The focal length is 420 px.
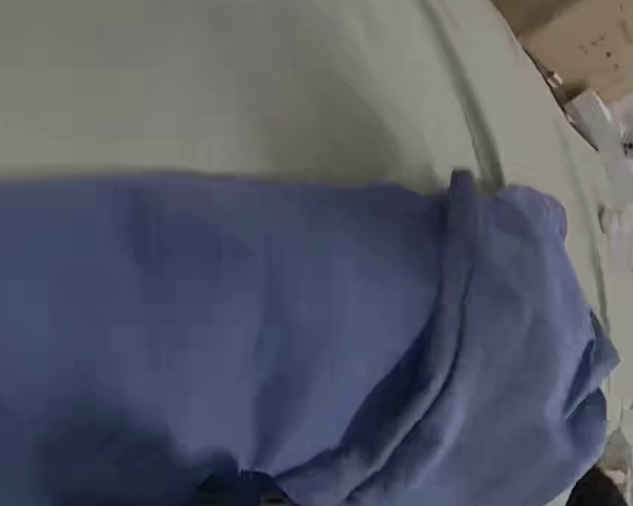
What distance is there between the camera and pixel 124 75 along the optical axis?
5.03 inches

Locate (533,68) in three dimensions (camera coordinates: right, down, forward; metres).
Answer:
(0.379, -0.318, 0.623)

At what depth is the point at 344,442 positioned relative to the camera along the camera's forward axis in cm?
12.3

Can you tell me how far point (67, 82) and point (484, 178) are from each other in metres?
0.246

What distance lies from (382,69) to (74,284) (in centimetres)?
21.6

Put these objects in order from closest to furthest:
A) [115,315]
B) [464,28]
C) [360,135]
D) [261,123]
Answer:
[115,315]
[261,123]
[360,135]
[464,28]

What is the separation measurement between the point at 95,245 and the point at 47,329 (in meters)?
0.024

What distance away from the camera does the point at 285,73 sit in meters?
0.180

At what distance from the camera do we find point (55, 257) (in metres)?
0.085

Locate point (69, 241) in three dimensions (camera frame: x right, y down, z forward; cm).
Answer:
(-5.9, -0.4, 8.8)

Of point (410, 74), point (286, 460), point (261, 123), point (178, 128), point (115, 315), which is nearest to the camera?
point (115, 315)

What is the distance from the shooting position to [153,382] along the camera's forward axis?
92 millimetres

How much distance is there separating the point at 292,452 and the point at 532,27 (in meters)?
0.831

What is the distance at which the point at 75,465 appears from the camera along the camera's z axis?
7.5 cm

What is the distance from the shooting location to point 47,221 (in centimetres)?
8.7

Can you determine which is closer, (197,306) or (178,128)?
(197,306)

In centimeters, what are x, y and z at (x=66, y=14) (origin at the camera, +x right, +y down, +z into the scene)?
(-8.8, -9.5, 12.2)

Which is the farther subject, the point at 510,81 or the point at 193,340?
the point at 510,81

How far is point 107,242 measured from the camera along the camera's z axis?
0.311 ft

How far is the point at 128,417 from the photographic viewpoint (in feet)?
0.281

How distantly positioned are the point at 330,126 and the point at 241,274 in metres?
0.098

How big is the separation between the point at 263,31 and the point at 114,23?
73 millimetres

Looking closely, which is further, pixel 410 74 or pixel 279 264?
pixel 410 74
